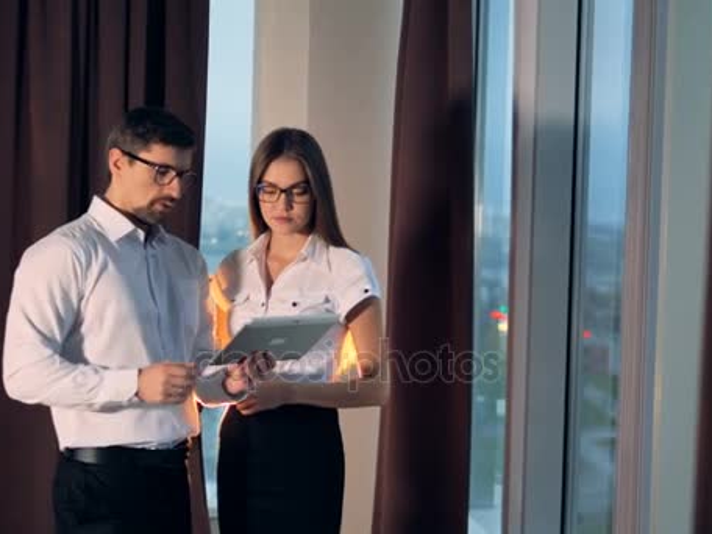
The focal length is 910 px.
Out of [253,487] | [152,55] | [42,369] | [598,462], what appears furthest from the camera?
[152,55]

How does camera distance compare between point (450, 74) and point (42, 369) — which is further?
point (450, 74)

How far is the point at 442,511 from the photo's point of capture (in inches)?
109

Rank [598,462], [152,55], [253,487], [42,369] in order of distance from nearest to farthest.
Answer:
1. [42,369]
2. [253,487]
3. [598,462]
4. [152,55]

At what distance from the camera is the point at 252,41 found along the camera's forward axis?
3.25 metres

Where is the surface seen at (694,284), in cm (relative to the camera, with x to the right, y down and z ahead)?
(62, 3, 168)

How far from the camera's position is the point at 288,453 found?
6.63 feet

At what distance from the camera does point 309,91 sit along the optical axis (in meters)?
3.11

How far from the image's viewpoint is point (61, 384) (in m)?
1.72

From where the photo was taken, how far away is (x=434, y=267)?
279 centimetres

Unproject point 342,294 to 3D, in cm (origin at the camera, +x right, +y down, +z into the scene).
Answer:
(-3, 6, 211)

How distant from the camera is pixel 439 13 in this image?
108 inches

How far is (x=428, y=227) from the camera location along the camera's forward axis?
9.06ft

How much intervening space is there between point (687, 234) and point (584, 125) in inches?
36.4

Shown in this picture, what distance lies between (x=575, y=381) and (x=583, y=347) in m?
0.11

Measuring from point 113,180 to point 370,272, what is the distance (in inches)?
24.4

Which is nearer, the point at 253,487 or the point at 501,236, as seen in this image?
the point at 253,487

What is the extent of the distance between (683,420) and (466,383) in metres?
1.06

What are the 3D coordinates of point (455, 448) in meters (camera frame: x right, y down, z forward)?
(0.30, 0.55, 2.75)

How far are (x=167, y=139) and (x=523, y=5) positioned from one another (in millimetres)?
1175

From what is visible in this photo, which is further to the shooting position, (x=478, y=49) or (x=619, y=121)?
(x=478, y=49)

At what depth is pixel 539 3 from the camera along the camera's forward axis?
8.05 feet

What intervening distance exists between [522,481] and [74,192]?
1.63 metres
